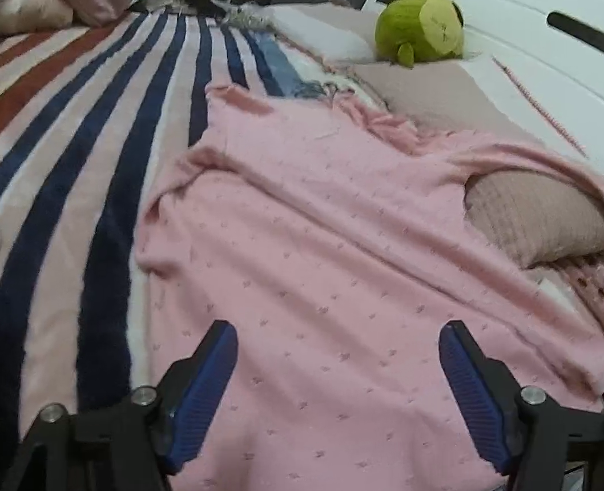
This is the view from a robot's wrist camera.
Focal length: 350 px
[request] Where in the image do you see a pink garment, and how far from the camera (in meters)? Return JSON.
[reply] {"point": [330, 282], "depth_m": 0.253}
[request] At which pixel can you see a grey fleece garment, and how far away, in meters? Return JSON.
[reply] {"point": null, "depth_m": null}
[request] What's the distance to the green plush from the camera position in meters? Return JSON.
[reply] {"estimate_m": 0.658}
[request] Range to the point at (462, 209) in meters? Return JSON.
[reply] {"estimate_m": 0.366}
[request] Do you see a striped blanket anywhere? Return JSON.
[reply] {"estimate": true}
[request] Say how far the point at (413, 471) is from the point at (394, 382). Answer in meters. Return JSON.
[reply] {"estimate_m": 0.059}
